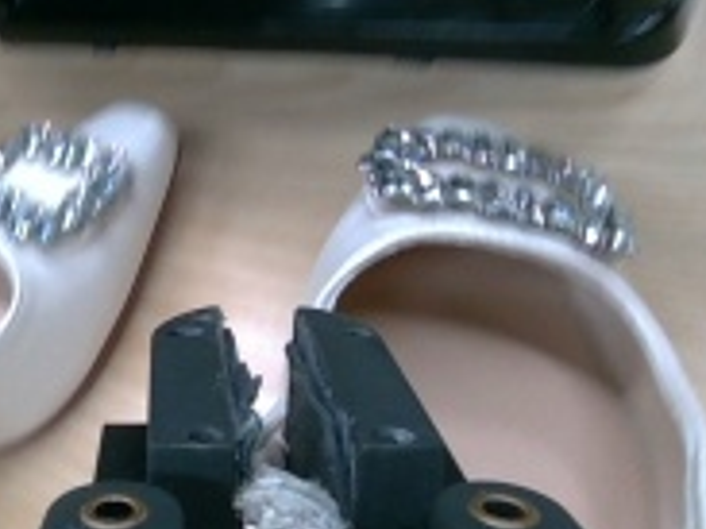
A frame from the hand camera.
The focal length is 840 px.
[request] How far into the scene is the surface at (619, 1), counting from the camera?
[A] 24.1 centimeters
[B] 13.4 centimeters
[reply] [A] 24.1 centimeters
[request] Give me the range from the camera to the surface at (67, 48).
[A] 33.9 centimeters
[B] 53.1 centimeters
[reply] [A] 33.9 centimeters
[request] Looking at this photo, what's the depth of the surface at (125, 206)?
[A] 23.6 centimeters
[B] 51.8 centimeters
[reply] [A] 23.6 centimeters
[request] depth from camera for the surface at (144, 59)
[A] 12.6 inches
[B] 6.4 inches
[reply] [A] 12.6 inches
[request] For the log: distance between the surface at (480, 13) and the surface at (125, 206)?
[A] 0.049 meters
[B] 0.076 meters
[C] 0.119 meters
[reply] [C] 0.119 meters
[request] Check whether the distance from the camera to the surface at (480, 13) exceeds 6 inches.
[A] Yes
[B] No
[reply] [A] Yes
